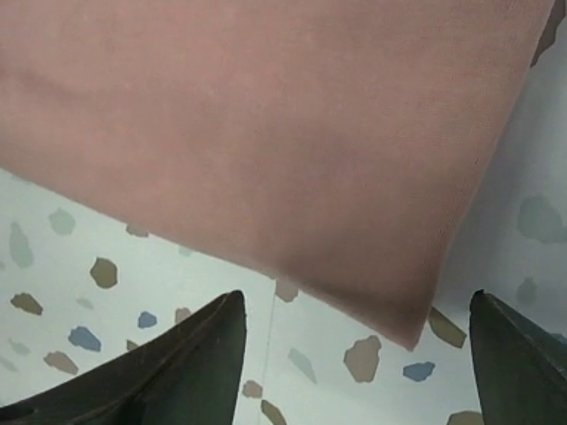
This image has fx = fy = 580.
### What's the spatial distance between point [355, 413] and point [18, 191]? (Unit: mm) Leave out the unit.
154

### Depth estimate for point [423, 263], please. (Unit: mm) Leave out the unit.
149

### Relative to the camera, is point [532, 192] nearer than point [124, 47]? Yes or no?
yes

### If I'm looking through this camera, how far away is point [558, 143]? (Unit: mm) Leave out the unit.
132

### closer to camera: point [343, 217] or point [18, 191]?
point [343, 217]

